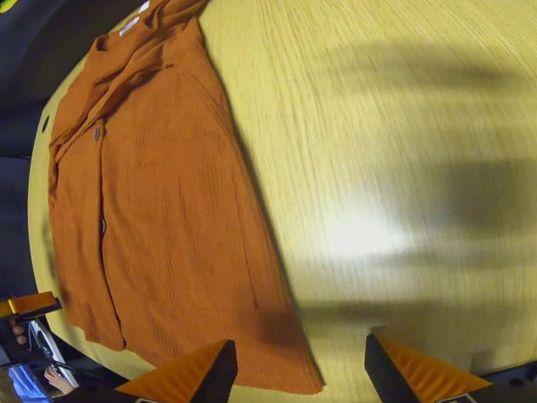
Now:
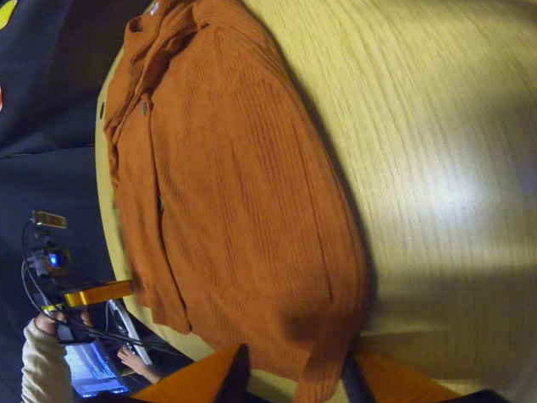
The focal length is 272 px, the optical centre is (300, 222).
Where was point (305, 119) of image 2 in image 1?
[243, 170]
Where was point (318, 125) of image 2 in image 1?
[251, 175]
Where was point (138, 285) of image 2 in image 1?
[68, 304]
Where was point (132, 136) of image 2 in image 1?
[78, 158]
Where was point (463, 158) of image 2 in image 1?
[355, 205]
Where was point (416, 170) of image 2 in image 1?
[321, 213]
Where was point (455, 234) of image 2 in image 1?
[348, 257]
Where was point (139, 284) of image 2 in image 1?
[69, 302]
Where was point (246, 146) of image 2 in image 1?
[192, 185]
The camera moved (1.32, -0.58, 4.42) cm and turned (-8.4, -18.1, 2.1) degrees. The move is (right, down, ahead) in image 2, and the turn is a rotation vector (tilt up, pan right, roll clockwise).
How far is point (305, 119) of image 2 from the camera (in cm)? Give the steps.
Match in image 1: (243, 170)
Lens distortion: too large to triangulate
Depth by eye ≈ 13.1 cm
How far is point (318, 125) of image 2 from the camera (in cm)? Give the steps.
Match in image 1: (251, 175)
Lens distortion: too large to triangulate
Depth by eye ≈ 13.6 cm
